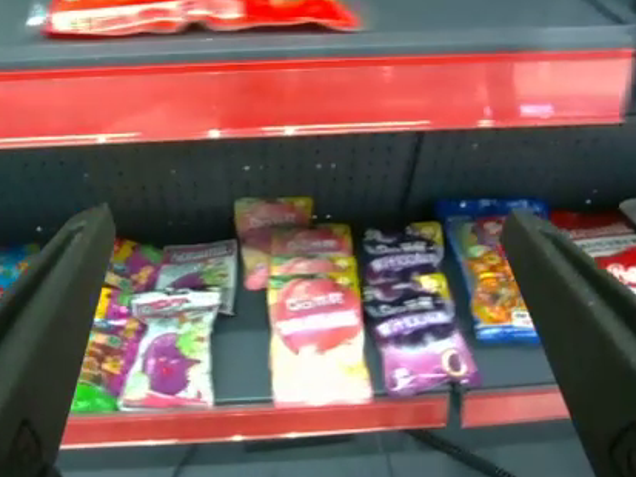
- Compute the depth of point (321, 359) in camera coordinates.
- 58.9 cm
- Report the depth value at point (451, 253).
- 70.7 cm
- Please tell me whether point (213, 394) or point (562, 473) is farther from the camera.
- point (562, 473)
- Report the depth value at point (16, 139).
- 26.7 cm
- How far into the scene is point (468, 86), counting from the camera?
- 29.0 cm
